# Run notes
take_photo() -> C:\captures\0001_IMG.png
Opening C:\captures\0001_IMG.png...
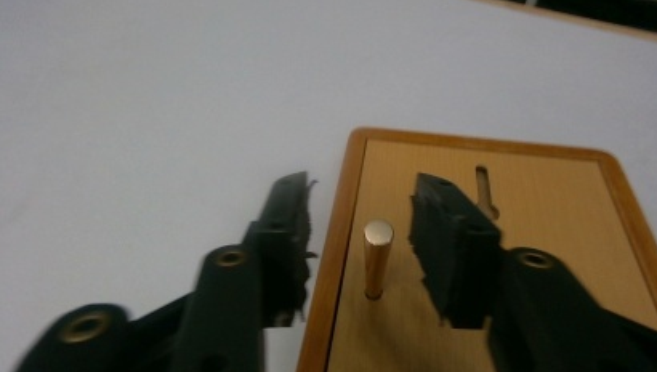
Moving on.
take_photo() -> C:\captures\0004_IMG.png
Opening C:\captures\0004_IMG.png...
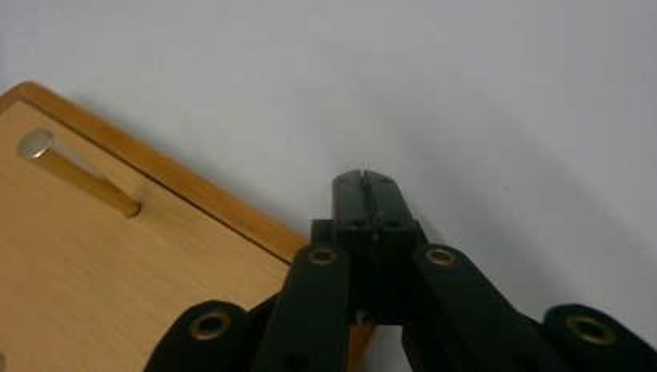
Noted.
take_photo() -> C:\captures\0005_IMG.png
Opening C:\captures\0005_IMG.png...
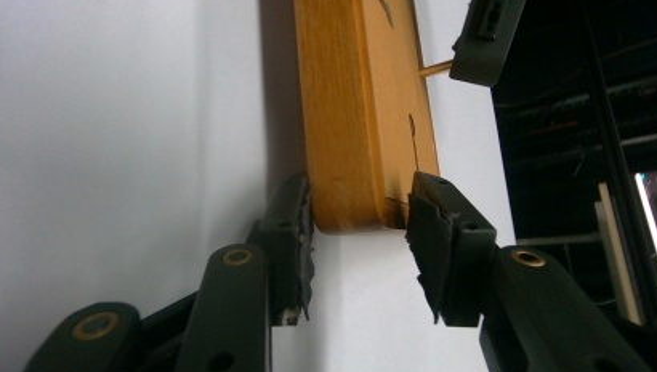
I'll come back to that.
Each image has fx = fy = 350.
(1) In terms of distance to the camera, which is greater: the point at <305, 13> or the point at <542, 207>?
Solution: The point at <542, 207>.
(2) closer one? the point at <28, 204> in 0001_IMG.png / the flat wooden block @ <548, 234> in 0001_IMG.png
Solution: The flat wooden block @ <548, 234> in 0001_IMG.png is closer.
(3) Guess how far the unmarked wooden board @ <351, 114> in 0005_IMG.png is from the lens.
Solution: It's 9.4cm away.
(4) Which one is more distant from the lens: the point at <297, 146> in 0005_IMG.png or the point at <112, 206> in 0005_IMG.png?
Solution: The point at <297, 146> in 0005_IMG.png sits farther back.
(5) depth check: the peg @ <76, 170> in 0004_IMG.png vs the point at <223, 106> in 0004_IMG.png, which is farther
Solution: The point at <223, 106> in 0004_IMG.png is more distant.
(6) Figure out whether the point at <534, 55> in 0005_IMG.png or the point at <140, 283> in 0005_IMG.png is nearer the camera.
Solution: Should be the point at <140, 283> in 0005_IMG.png.
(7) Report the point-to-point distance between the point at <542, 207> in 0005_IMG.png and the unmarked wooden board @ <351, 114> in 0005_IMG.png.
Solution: Around 175.4cm, point to point.
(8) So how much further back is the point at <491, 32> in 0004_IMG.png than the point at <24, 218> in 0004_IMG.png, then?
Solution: My estimate is 4.7cm.
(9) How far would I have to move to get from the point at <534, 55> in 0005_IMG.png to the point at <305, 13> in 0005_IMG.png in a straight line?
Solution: They're about 169.2cm apart.
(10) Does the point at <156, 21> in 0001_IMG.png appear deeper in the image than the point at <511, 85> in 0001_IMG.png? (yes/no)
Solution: Yes.
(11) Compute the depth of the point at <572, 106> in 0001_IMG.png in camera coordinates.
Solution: The depth is 21.1cm.
